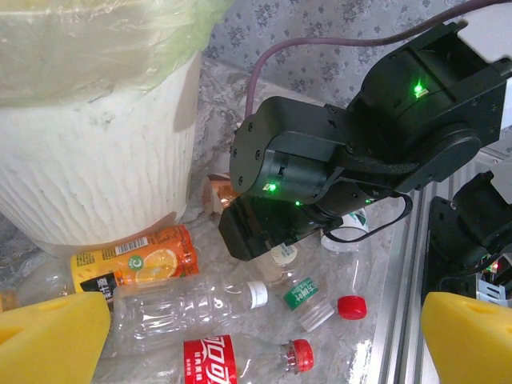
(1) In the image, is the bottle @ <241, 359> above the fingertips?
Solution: no
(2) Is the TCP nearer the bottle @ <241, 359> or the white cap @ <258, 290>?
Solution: bottle
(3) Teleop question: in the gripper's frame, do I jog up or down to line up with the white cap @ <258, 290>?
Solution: down
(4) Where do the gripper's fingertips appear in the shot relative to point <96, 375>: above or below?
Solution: above
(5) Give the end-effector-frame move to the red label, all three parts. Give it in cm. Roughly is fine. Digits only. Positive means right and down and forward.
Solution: -5, 18, 12
